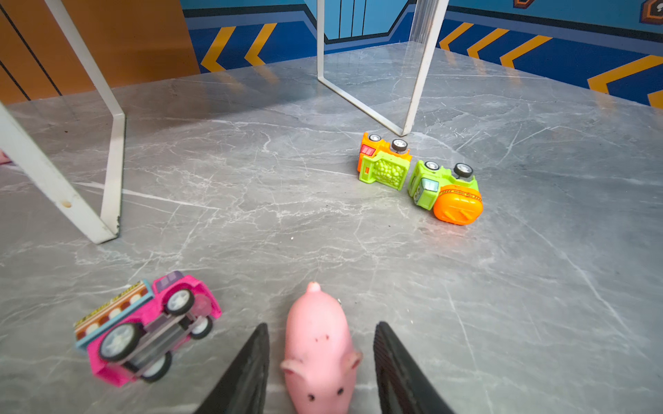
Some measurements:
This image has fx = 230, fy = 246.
gripper-closest of the pink pig @ <320, 357> and the pink car @ <144, 333> - the pink pig
